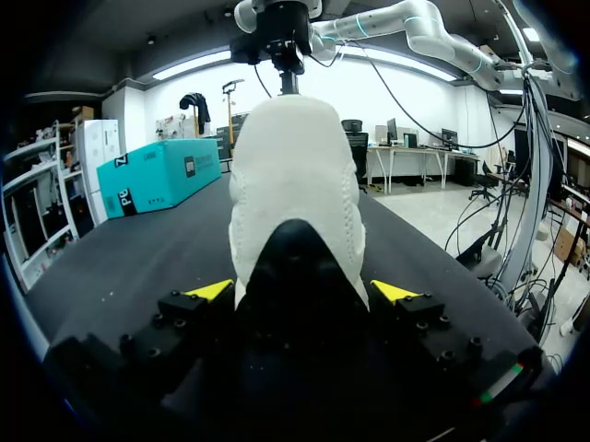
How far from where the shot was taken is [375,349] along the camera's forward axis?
83 millimetres

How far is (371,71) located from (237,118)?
2.51 m

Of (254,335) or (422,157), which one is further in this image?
(422,157)

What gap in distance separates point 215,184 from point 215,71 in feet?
10.60

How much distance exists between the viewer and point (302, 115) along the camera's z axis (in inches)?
2.96

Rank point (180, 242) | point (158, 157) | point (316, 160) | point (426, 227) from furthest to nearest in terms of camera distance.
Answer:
point (426, 227)
point (158, 157)
point (180, 242)
point (316, 160)

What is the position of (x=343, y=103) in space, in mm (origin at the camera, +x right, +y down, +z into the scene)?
(748, -1925, 2846)

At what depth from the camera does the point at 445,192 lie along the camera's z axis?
9.290 ft

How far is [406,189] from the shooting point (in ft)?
10.13

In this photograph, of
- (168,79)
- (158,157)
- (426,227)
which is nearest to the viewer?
(158,157)

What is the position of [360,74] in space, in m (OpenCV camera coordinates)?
(1.091, -2.532, 2.636)

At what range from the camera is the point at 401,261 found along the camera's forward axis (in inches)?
6.13

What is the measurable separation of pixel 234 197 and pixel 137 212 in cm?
47.1

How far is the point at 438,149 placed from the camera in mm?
2856

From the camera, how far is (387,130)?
3034 mm

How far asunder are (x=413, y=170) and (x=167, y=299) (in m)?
4.09

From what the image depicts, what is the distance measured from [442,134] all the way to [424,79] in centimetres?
125.9

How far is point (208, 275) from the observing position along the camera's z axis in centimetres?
15.6

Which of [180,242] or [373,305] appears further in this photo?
[180,242]

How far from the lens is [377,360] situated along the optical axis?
0.08 metres

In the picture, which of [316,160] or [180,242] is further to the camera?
[180,242]

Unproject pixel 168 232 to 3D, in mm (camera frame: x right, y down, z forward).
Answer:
(-204, 25, 252)

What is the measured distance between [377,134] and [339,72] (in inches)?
52.14
